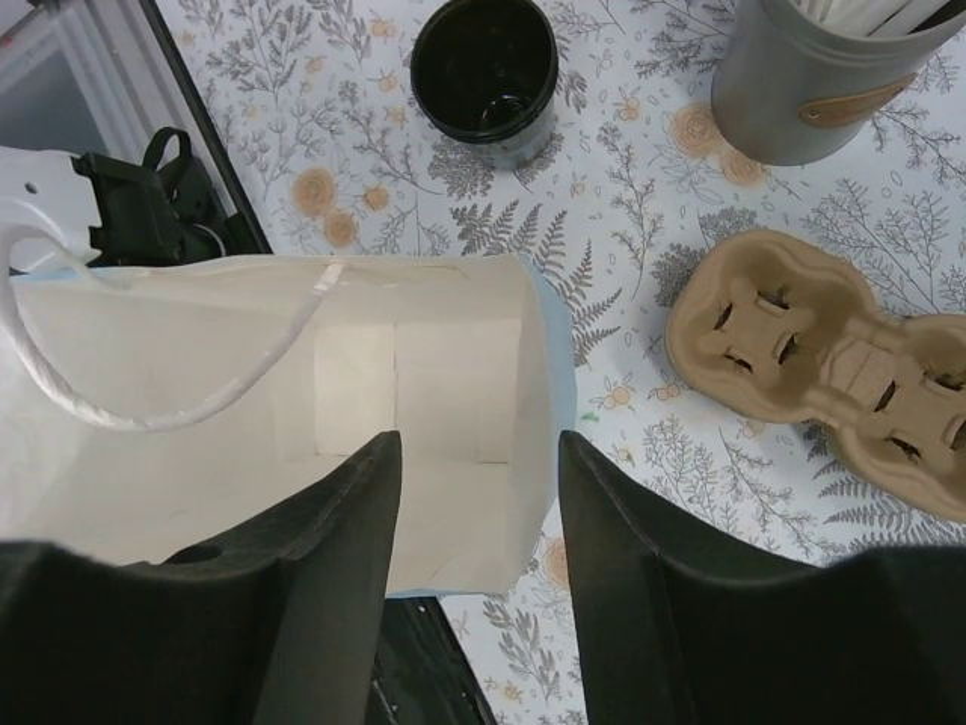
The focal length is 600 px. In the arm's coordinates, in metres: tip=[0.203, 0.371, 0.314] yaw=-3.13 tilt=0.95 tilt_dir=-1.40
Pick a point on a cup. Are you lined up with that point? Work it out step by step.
Cup: at (485, 67)
Spot straight below the gripper: (573, 418)
Error right in the image ≈ -0.052 m
Error up in the image ≈ 0.243 m
Image right, in the arm's axes = (cos(yaw), sin(yaw)) = (cos(-3.13), sin(-3.13)) = (-1.000, -0.012)
Image up, in the arm's axes = (-sin(yaw), cos(yaw)) = (0.012, -1.000)
Move = error right · image right + error up · image up = -0.052 · (-1.000, -0.012) + 0.243 · (0.012, -1.000) = (0.055, -0.242) m
Target = tip + move = (0.203, 0.371) + (0.055, -0.242) = (0.258, 0.129) m
Distance to move = √(0.055² + (-0.242)²) = 0.248 m
Lined up (within 0.02 m)? 0.248 ≥ 0.02, so no
